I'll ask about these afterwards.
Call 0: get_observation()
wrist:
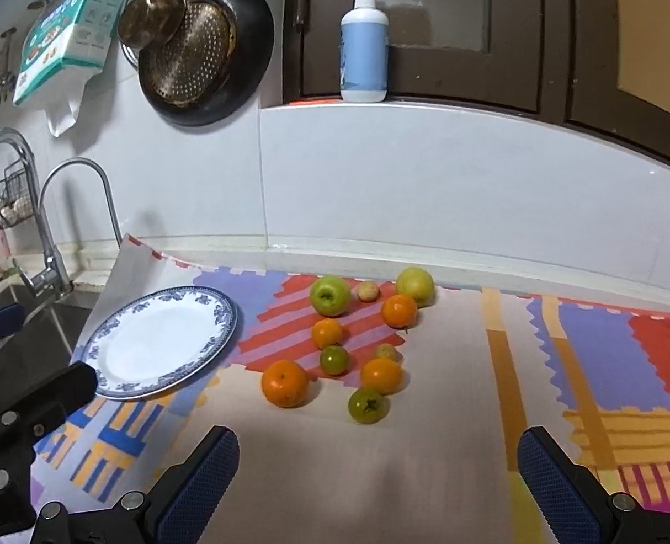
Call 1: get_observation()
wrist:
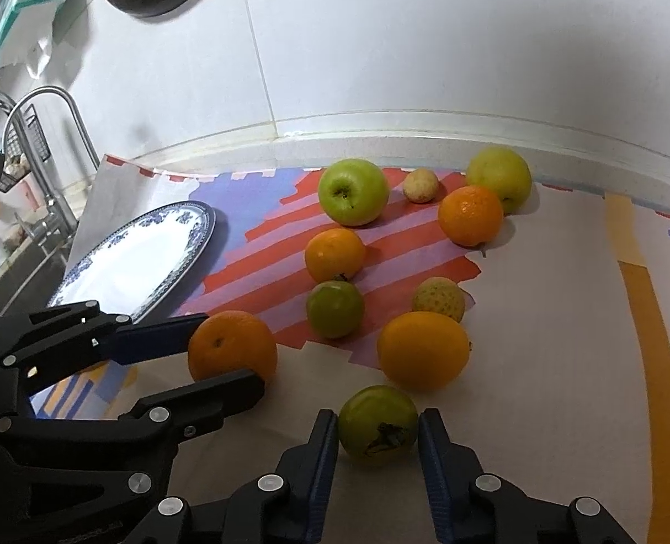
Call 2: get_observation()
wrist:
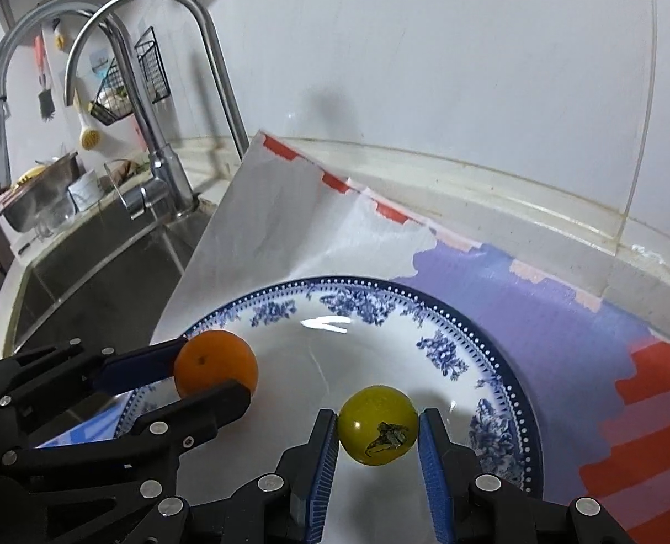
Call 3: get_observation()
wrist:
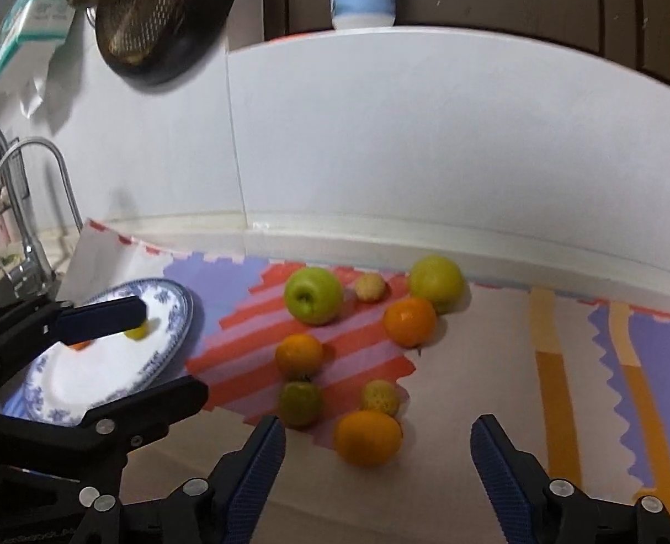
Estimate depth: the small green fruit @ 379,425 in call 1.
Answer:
~10.1 cm
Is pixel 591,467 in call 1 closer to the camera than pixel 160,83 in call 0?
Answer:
Yes
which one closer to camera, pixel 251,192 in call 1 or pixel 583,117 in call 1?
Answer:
Pixel 583,117 in call 1
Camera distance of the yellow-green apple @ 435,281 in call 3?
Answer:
~26.6 cm
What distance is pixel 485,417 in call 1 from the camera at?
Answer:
~11.8 cm
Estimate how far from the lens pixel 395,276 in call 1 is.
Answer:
~19.6 cm
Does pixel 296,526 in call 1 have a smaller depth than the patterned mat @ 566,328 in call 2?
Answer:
Yes
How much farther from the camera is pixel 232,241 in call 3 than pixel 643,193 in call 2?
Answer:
26.8 cm
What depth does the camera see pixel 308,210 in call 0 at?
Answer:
~46.3 cm
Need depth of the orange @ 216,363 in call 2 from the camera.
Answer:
~14.5 cm
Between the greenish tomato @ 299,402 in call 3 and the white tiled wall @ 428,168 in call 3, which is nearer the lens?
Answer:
The greenish tomato
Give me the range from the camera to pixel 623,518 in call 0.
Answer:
~3.9 cm
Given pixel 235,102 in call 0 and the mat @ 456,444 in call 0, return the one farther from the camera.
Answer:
Pixel 235,102 in call 0
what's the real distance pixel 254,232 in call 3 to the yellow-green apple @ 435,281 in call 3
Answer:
~20.7 cm
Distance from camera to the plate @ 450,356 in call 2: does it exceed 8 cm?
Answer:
Yes
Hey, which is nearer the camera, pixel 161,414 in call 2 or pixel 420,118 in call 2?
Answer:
Pixel 161,414 in call 2
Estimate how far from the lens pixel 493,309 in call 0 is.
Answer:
~40.2 cm
